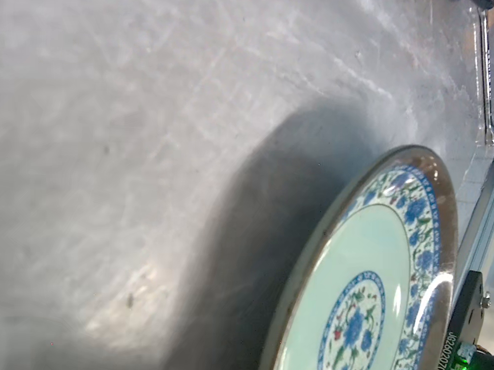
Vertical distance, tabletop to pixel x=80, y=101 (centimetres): 0.0
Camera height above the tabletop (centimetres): 7.1
